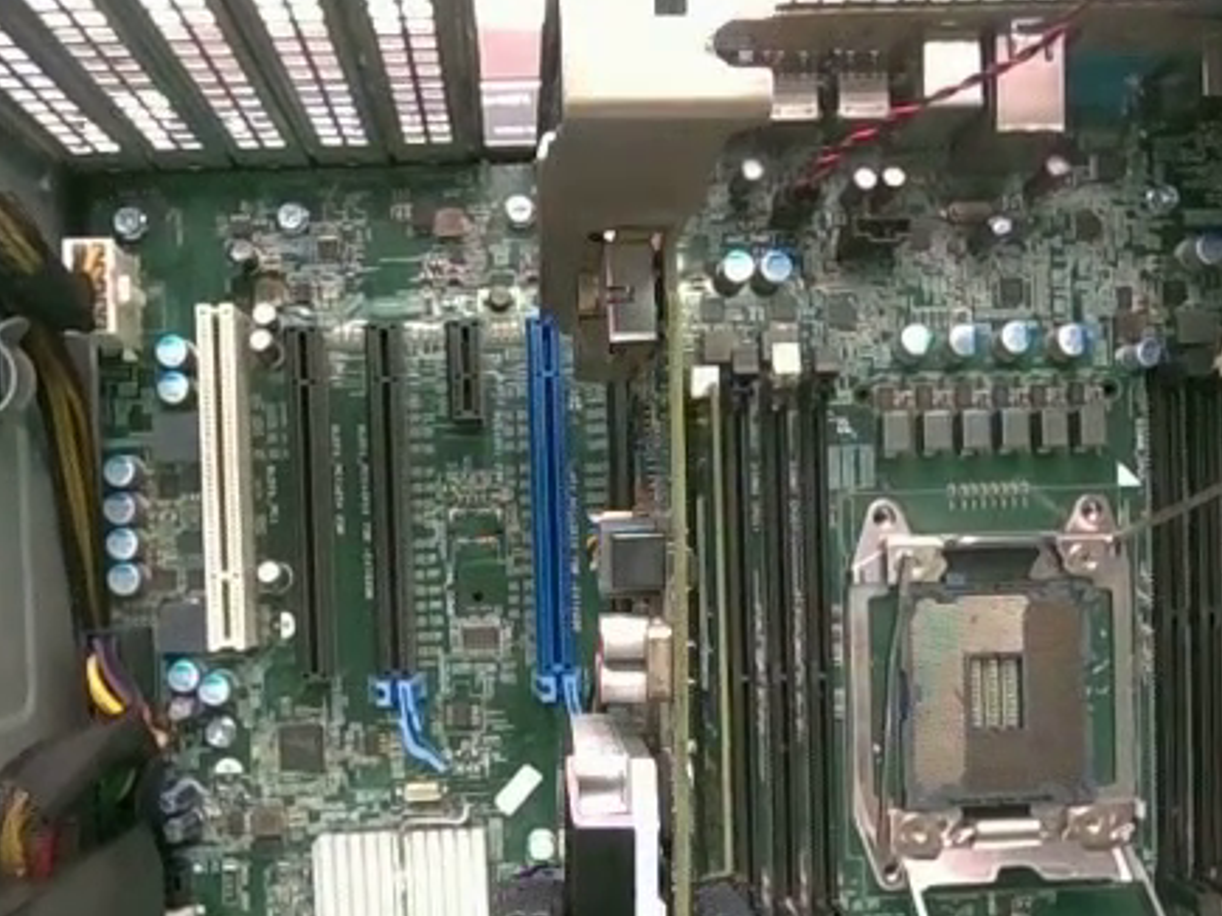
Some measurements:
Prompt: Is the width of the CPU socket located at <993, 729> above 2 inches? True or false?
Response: true

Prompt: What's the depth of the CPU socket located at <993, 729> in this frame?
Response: 29.1 centimetres

